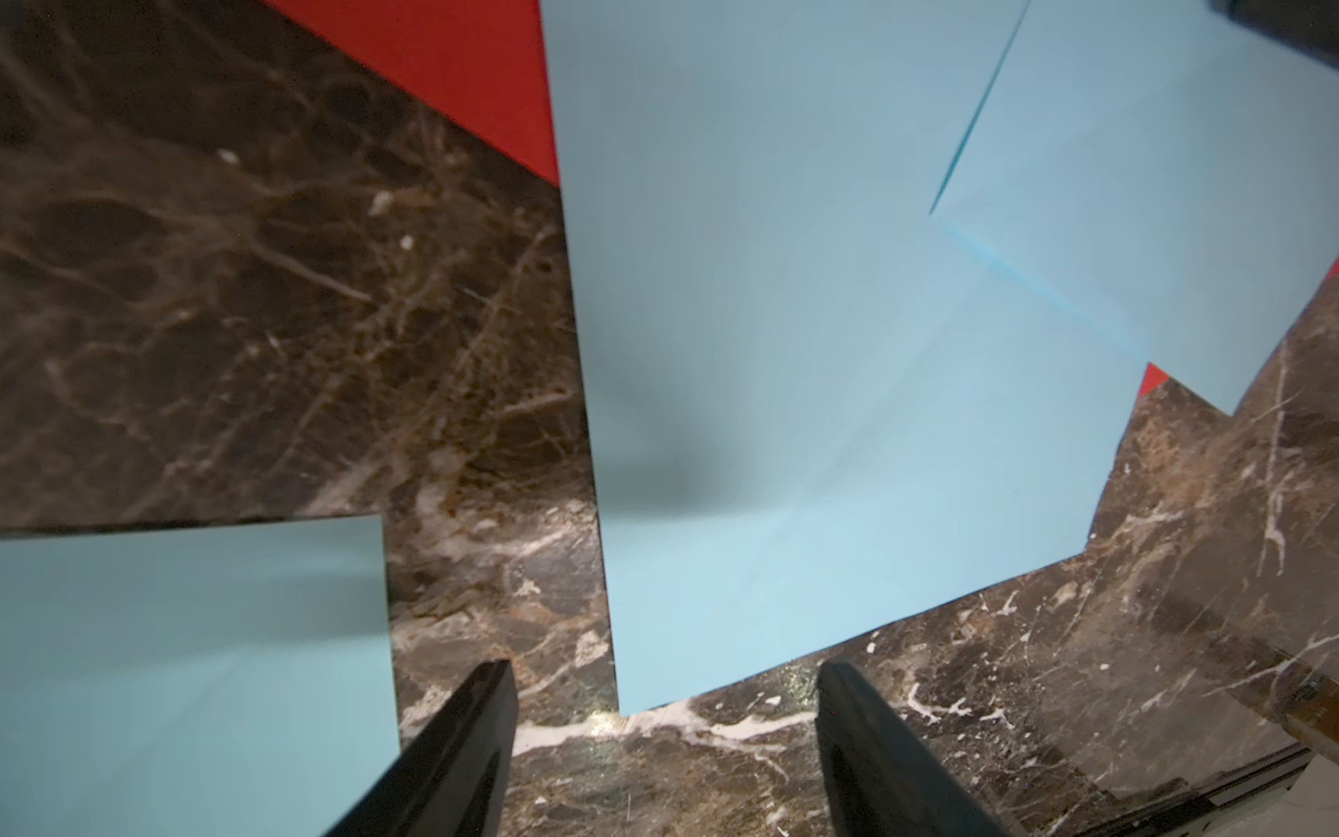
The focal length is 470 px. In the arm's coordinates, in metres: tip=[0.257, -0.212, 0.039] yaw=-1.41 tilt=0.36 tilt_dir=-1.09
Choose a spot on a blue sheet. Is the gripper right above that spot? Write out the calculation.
Blue sheet: at (858, 416)
Going straight down, the gripper lands at: (630, 595)
Gap right in the image ≈ 0.064 m
Gap up in the image ≈ 0.037 m
Image right, in the arm's axes = (cos(yaw), sin(yaw)) = (cos(-1.41), sin(-1.41)) = (0.160, -0.987)
Image up, in the arm's axes = (-sin(yaw), cos(yaw)) = (0.987, 0.160)
Move = gap right · image right + gap up · image up = 0.064 · (0.160, -0.987) + 0.037 · (0.987, 0.160) = (0.047, -0.057) m
Target = tip + move = (0.257, -0.212) + (0.047, -0.057) = (0.304, -0.269) m
Length of the move = √(0.047² + (-0.057)²) = 0.074 m
Lined up (within 0.02 m)? 0.074 ≥ 0.02, so no
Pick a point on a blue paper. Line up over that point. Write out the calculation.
Blue paper: at (197, 687)
Going straight down, the gripper lands at: (630, 595)
Gap right in the image ≈ -0.088 m
Gap up in the image ≈ 0.001 m
Image right, in the arm's axes = (cos(yaw), sin(yaw)) = (cos(-1.41), sin(-1.41)) = (0.160, -0.987)
Image up, in the arm's axes = (-sin(yaw), cos(yaw)) = (0.987, 0.160)
Move = gap right · image right + gap up · image up = -0.088 · (0.160, -0.987) + 0.001 · (0.987, 0.160) = (-0.013, 0.087) m
Target = tip + move = (0.257, -0.212) + (-0.013, 0.087) = (0.244, -0.125) m
Length of the move = √((-0.013)² + 0.087²) = 0.088 m
Lined up before moving (within 0.02 m)? 0.088 ≥ 0.02, so no
